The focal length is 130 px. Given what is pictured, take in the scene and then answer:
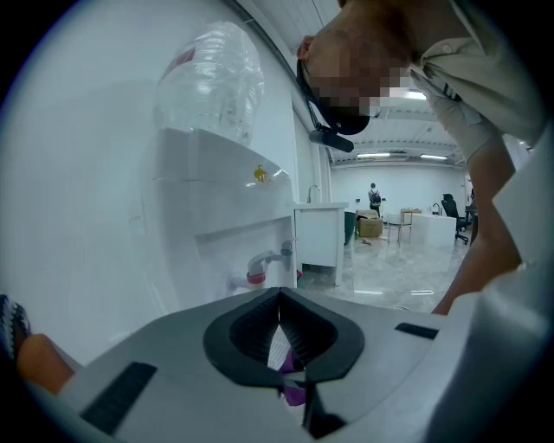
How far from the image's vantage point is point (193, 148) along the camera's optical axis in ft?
0.34

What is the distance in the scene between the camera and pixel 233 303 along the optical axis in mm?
78

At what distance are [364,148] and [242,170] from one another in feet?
17.27

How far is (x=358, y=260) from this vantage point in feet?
5.75

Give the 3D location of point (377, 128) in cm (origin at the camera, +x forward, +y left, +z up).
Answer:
(271.5, -287.9, 266.8)

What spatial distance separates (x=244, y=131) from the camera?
25.7 cm

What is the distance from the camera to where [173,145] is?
87 mm

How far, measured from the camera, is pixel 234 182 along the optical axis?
15.2 centimetres

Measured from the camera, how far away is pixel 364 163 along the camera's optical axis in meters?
4.56

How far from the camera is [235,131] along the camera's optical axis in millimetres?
234

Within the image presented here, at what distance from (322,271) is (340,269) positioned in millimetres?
362

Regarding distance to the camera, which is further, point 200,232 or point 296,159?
point 296,159

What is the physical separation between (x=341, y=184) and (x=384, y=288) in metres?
4.91

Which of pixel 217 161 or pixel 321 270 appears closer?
pixel 217 161

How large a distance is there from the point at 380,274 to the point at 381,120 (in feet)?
11.99

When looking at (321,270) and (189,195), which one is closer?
(189,195)

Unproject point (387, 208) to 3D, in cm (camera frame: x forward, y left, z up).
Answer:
(444.2, -453.2, 55.0)
